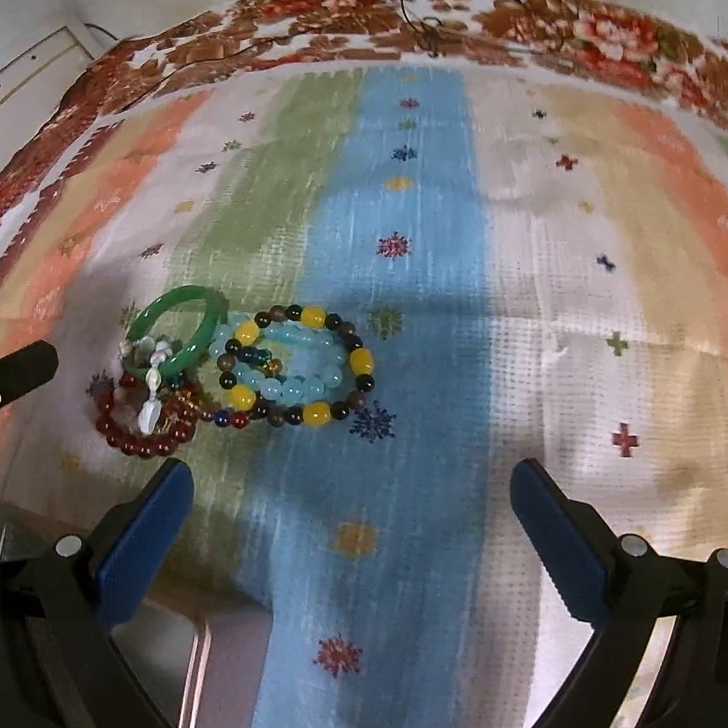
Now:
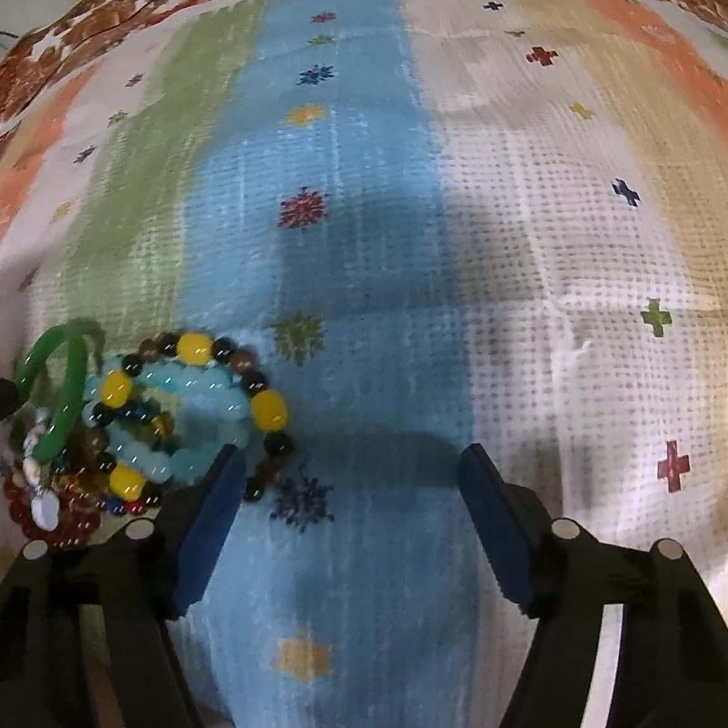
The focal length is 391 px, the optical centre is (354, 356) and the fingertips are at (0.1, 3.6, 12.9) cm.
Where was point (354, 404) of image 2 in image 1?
[415, 366]
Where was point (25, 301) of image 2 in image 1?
[148, 266]
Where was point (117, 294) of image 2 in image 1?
[243, 275]
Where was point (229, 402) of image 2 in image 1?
[333, 353]
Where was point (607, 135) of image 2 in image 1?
[600, 224]
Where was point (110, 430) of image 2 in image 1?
[235, 359]
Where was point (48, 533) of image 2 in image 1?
[138, 440]
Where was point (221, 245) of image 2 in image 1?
[334, 259]
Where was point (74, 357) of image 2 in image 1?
[211, 309]
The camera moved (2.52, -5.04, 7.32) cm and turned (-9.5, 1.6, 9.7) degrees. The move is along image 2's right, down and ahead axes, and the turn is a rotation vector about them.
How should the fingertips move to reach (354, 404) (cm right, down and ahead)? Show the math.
In image 1: (415, 366)
Lens distortion: small
Without the rotation = (415, 366) rotated by (9.5, -1.6, -9.7) degrees = (400, 292)
Disparity in y = 292 - 404 = -112 px
Pixels from centre = 292 - 356 = -64 px
Depth = (focal length × move down - pixels from centre × move ahead) / disparity = (391 × (-5.04) - (-64) × 7.32) / (-112) = (-1970.64 - (-468.48)) / (-112) = -1502.16 / (-112) = 13.4 cm
Right of the camera = (x - centre x) × depth / focal length = (354 - 354) × 13.4 / 391 = 0.0 cm
Down from the camera = (y - centre y) × depth / focal length = (404 - 356) × 13.4 / 391 = 1.6 cm
Offset = (right, down, depth) - fingertips = (0.0, 1.6, 13.4) - (0.1, 3.6, 12.9) = (-0.1, -2.0, 0.5) cm
Would the fingertips close on that exact spot? maybe
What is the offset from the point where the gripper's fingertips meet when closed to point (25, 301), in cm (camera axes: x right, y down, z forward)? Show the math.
In image 1: (148, 266)
Lens distortion: too large to triangulate
Depth by eye ≈ 18.3 cm
Right of the camera ≈ -21.2 cm
Down from the camera ≈ -3.5 cm
Offset = (right, down, depth) - fingertips = (-21.2, -3.5, 18.3) - (0.1, 3.6, 12.9) = (-21.3, -7.1, 5.4) cm
Would the fingertips close on that exact spot? no
